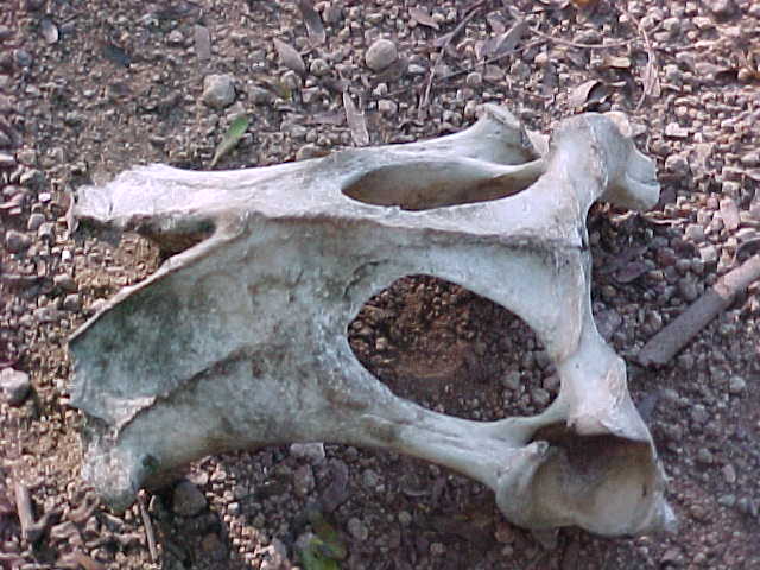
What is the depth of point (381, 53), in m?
3.053
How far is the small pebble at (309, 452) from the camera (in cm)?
247.7
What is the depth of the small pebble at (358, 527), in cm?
241.2
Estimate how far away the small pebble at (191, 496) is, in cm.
242.2
